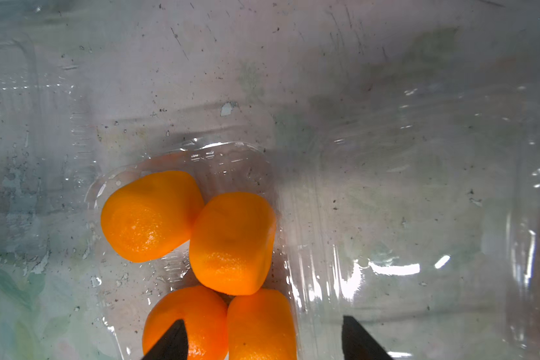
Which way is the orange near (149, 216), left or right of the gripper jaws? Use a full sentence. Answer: To line up with the orange near (149, 216), the gripper must shift left.
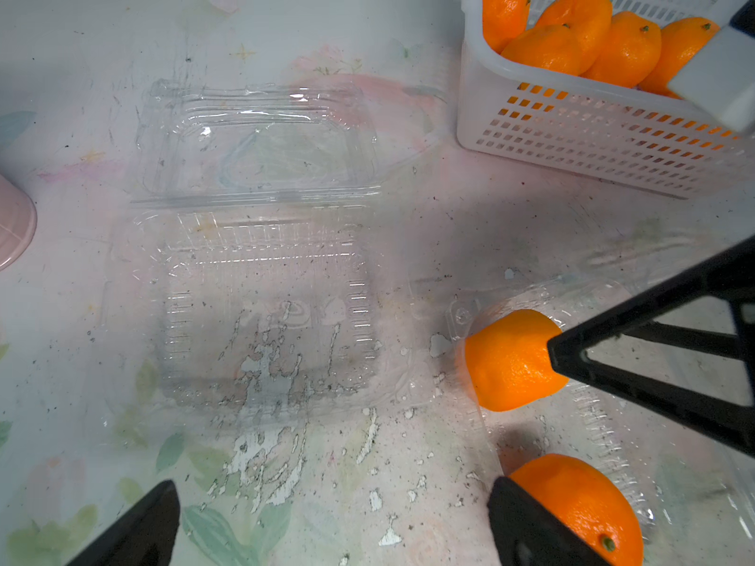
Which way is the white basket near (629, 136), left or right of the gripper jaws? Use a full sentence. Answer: To line up with the white basket near (629, 136), the gripper must shift right.
